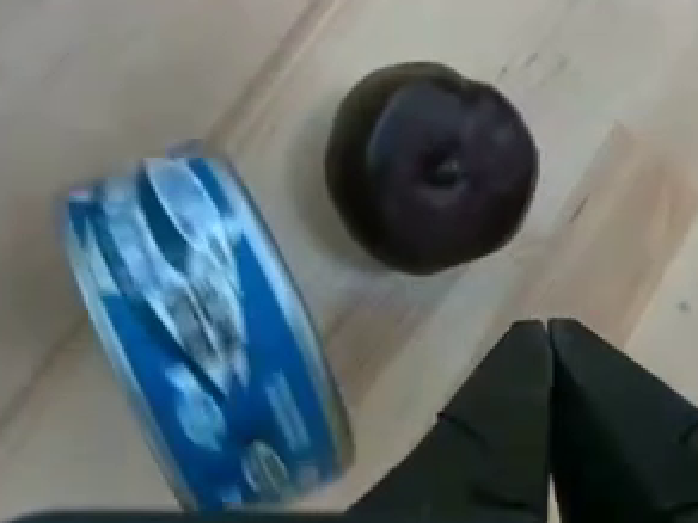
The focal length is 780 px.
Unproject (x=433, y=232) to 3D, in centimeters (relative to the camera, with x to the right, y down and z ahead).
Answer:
(2.1, -0.7, 19.0)

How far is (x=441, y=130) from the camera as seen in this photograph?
18.6 cm

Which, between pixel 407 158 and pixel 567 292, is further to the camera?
pixel 567 292

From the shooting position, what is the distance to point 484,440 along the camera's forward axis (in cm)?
6.9

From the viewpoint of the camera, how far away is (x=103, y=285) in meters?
0.141

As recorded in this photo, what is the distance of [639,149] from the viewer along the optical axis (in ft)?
0.816

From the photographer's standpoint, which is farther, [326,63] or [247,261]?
[326,63]

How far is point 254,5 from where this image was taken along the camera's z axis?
228mm

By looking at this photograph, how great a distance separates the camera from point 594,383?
81 mm

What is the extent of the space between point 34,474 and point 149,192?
110 millimetres

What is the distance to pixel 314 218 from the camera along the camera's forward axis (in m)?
0.231

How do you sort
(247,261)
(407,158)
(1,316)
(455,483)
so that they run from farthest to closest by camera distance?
1. (1,316)
2. (407,158)
3. (247,261)
4. (455,483)

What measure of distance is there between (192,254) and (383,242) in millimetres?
61

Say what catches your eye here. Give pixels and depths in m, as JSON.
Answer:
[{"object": "dark round plum", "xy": [429, 163], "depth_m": 0.185}]

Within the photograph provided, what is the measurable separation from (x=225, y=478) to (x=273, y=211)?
0.096 meters

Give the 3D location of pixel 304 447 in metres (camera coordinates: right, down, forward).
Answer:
(-0.008, 0.036, 0.155)

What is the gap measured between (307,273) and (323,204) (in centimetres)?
2.1

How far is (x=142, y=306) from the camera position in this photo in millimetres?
141
